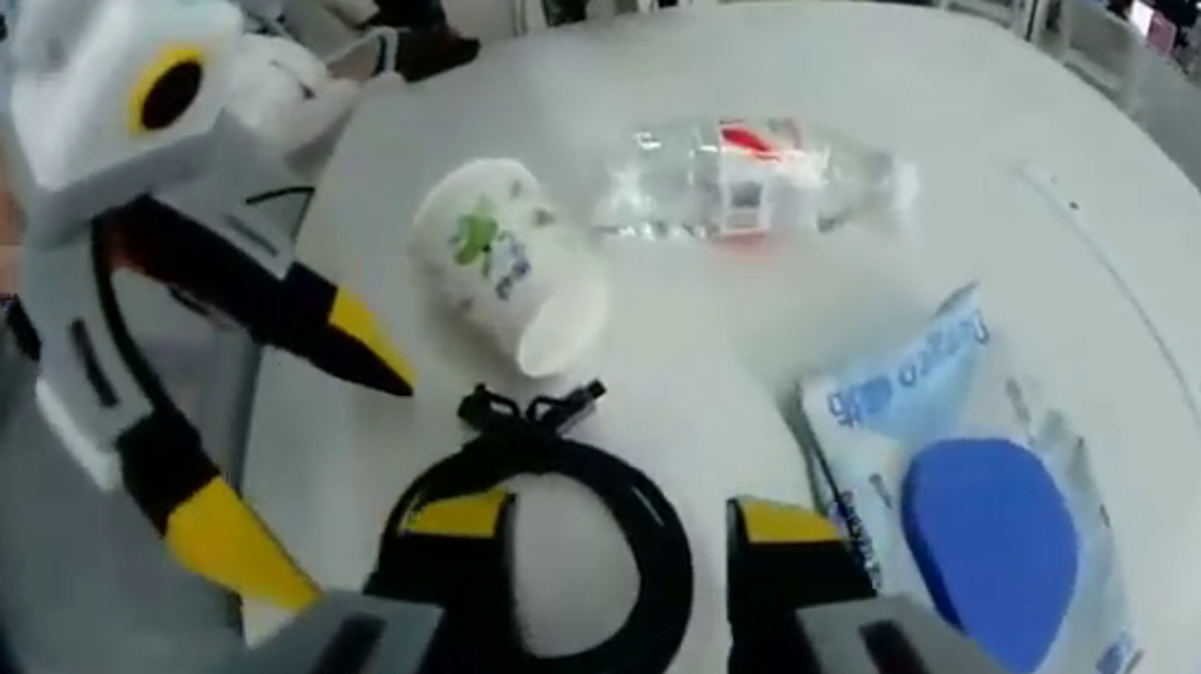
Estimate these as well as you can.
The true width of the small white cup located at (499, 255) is 5.7 cm.
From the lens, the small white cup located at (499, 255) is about 16.5 cm away.
